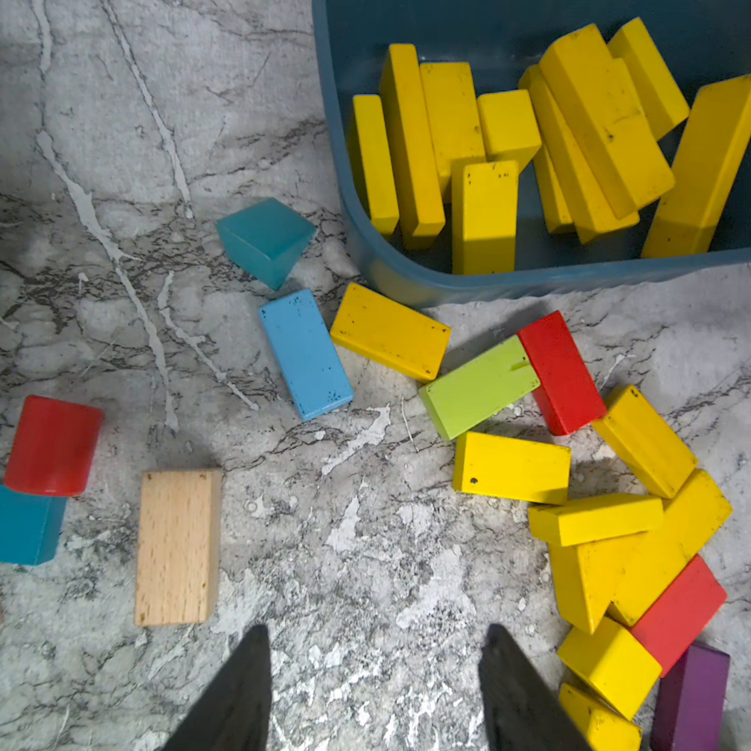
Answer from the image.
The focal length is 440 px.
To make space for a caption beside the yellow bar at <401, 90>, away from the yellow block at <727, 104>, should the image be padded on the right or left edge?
left
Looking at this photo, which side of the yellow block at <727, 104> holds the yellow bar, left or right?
left
